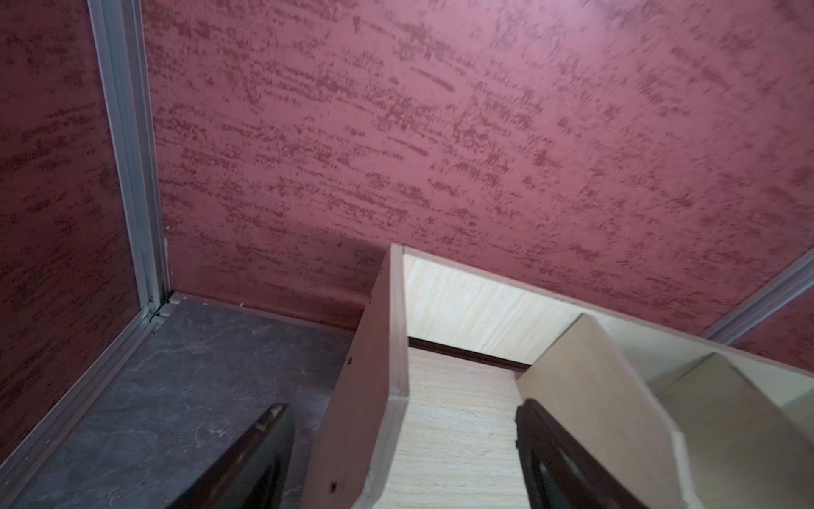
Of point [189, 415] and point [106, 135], point [106, 135] is higher.
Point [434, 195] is 32.1 centimetres above the floor.
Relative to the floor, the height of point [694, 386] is 31.9 centimetres.
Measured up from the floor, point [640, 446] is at 33.8 centimetres.
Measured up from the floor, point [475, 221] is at 30.4 centimetres.
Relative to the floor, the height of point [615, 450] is 31.9 centimetres.
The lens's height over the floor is 48.5 centimetres.
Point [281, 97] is 37.6 centimetres above the floor.
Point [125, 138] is 26.7 centimetres above the floor.
